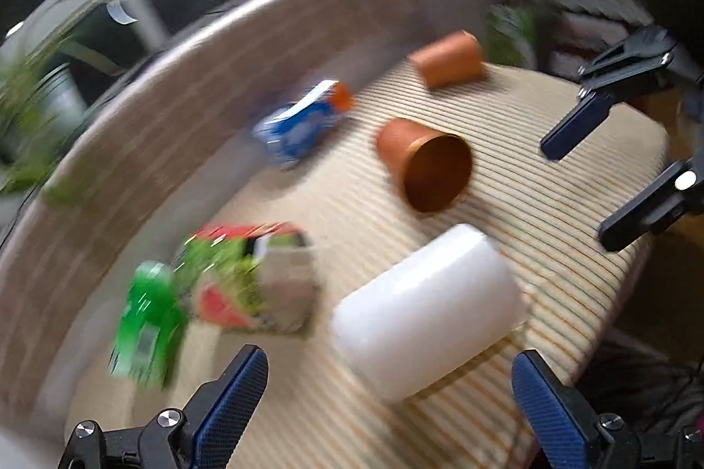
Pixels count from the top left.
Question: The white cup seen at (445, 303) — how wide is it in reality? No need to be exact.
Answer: 7 centimeters

